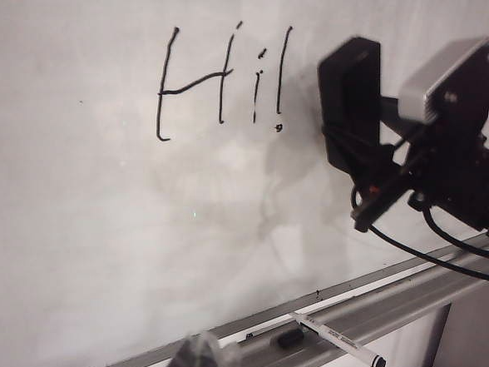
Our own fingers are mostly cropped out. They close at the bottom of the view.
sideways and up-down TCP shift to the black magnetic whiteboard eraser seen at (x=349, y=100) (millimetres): right 103, up 2
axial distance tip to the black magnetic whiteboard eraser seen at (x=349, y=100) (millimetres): 243
